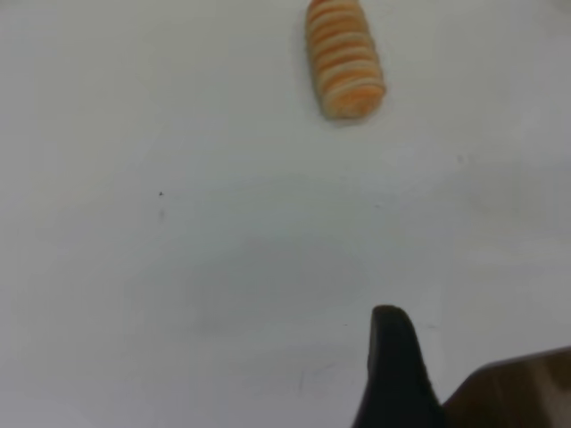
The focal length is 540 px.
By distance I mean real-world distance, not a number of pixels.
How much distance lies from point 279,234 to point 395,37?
0.26m

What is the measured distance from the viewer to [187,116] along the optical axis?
1.746 ft

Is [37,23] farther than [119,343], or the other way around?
[37,23]

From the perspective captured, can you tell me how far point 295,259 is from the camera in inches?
18.06

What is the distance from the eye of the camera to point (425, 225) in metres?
0.47

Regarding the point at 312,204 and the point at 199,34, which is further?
the point at 199,34

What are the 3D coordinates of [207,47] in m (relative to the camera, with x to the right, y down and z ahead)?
(-0.087, -0.180, 0.572)

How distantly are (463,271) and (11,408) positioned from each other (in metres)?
0.37

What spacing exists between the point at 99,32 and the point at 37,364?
0.35 m

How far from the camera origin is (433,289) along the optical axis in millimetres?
443

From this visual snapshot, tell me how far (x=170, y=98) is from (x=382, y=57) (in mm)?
217

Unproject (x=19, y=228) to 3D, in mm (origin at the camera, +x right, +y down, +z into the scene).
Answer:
(-238, 7, 482)

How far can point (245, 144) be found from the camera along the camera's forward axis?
1.689 ft

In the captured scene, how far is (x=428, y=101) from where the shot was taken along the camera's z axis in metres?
0.53

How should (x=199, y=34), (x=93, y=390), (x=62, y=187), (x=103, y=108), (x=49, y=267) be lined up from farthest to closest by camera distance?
(x=199, y=34) → (x=103, y=108) → (x=62, y=187) → (x=49, y=267) → (x=93, y=390)

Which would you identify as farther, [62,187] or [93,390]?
[62,187]

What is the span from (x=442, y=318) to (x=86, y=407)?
0.915 ft

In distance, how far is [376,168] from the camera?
497mm

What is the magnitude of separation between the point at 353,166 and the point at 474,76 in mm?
159

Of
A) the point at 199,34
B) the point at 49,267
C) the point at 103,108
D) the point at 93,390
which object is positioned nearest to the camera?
the point at 93,390

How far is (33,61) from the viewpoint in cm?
57.1

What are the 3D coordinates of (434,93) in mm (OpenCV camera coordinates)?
(138, -124, 534)

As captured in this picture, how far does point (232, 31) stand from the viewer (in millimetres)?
581
